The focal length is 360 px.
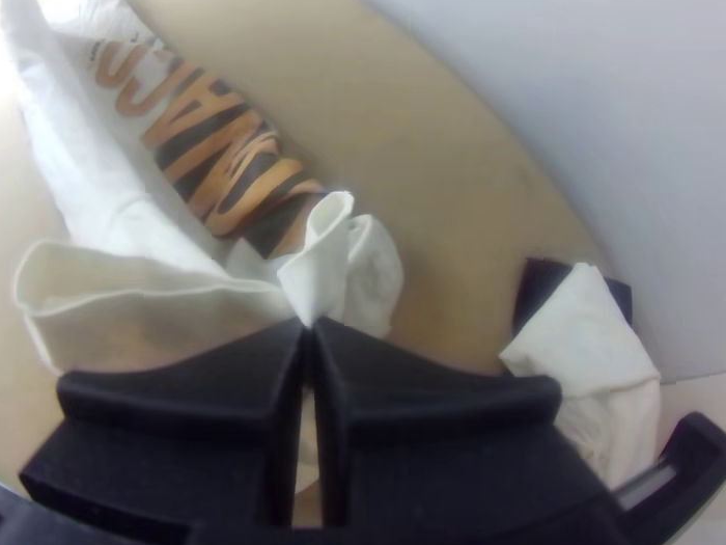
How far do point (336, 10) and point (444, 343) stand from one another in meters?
0.41

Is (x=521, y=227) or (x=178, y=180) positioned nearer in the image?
(x=178, y=180)

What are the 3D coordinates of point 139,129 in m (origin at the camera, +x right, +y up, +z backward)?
(-0.199, 0.126, -0.255)

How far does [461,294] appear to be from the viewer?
325 mm

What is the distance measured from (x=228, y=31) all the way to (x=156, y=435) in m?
0.42

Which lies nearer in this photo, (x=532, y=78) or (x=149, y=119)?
(x=149, y=119)

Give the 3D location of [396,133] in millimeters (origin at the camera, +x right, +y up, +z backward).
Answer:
(37, 140, -343)

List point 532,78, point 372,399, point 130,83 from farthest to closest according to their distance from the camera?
point 532,78 > point 130,83 > point 372,399

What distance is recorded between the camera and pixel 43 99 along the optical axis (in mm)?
173

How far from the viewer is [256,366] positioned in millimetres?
61

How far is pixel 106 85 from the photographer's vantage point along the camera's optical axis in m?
0.25

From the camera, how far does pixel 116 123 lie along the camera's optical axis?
0.25m

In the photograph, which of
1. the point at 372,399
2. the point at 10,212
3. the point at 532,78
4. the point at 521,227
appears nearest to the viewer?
the point at 372,399

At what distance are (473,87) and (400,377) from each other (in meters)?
0.56

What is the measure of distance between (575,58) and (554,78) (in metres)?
0.05

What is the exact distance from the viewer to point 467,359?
314 mm

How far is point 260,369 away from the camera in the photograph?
61 mm

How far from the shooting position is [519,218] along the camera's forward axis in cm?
37.0

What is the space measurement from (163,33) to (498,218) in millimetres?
428

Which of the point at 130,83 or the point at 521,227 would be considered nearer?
the point at 130,83

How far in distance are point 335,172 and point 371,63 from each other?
15.9 cm

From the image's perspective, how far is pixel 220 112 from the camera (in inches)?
10.62

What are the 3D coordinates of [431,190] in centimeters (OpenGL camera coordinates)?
(6.9, 7.9, -34.0)
